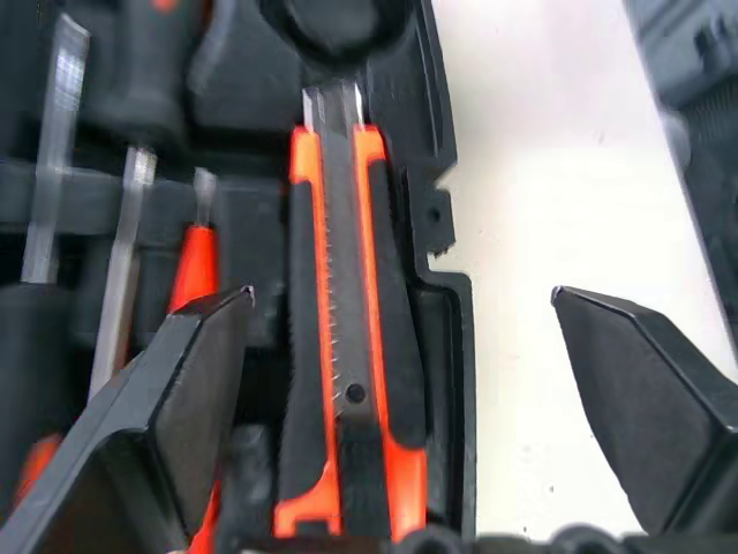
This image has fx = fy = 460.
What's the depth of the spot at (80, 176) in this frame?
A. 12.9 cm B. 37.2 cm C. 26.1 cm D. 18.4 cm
A
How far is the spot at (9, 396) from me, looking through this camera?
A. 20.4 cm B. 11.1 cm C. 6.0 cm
B
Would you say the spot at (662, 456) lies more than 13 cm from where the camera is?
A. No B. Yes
A
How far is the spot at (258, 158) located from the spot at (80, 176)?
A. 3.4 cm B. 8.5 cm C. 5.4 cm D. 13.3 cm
C
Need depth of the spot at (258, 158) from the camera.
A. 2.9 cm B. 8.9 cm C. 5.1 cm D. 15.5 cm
D
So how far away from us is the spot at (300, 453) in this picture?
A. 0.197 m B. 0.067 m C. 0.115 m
C
